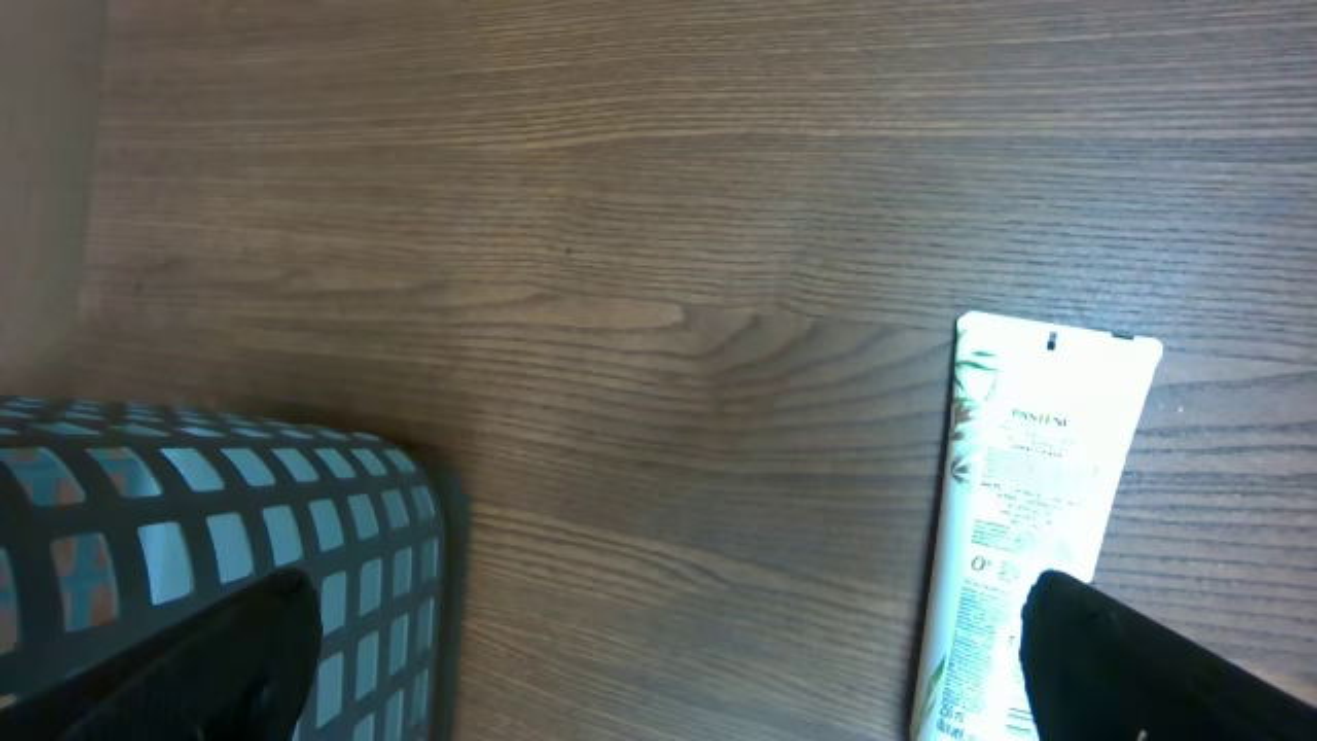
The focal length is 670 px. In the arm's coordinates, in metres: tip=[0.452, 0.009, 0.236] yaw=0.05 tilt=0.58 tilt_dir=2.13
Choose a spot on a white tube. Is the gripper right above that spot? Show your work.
White tube: at (1050, 392)
Spot straight below the gripper: (809, 464)
Error right in the picture ≈ 0.101 m
Error up in the picture ≈ 0.035 m
Picture right, in the arm's axes = (cos(yaw), sin(yaw)) = (cos(0.05), sin(0.05)) = (0.999, 0.050)
Picture up, in the arm's axes = (-sin(yaw), cos(yaw)) = (-0.050, 0.999)
Move = error right * picture right + error up * picture up = 0.101 * (0.999, 0.050) + 0.035 * (-0.050, 0.999) = (0.099, 0.040) m
Target = tip + move = (0.452, 0.009) + (0.099, 0.040) = (0.551, 0.049) m
Distance to move = sqrt(0.099^2 + 0.040^2) = 0.107 m
Lined up (within 0.02 m)? 0.107 >= 0.02, so no
